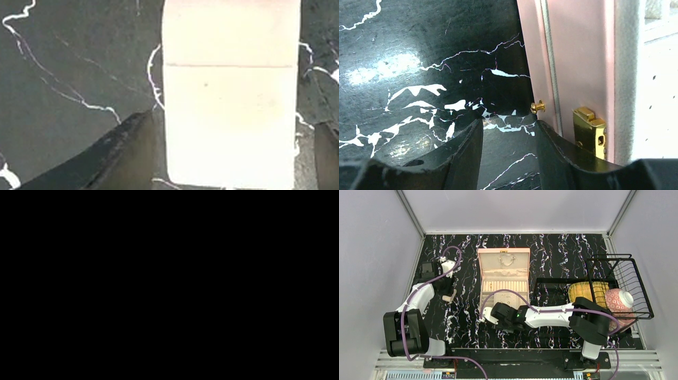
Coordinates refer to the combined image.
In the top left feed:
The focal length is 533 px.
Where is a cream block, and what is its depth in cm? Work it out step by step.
Position in the image: (229, 84)
Edges: (163, 83), (296, 89)
Size in pixels = sqrt((296 - 163)**2 + (89 - 83)**2) = 133 px
Physical size ~ 4.3 cm
Depth = focal length * physical size / size in pixels = 533 * 4.3 / 133 = 17.2 cm
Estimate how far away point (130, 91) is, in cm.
20.9
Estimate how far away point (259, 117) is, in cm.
17.1
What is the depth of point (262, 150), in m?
0.175
